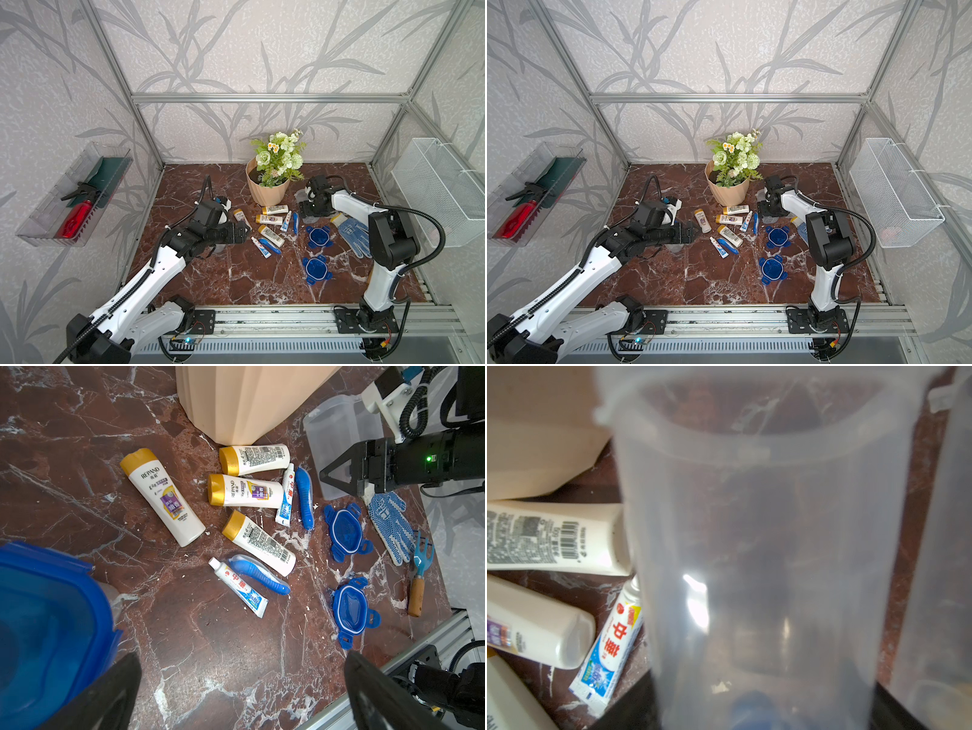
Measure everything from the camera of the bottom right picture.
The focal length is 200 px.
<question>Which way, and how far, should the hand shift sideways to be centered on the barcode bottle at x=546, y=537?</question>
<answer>left by 4.5 in</answer>
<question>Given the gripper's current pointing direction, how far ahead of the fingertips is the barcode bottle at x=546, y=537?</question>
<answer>1.5 in</answer>
